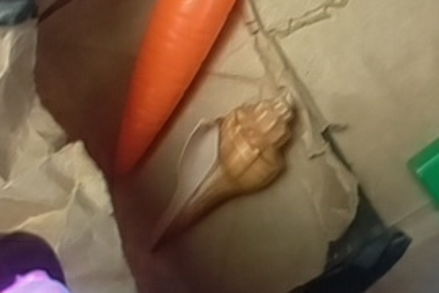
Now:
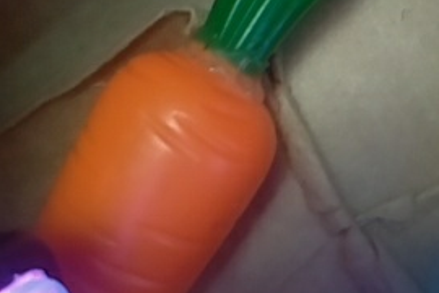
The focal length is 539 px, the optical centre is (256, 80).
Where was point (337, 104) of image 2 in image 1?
out of view
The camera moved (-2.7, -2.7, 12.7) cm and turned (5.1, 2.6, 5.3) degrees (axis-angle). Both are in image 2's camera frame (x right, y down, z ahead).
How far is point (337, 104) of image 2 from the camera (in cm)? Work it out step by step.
Match in image 1: out of view, so can't triangulate
Estimated depth ≈ 10.5 cm
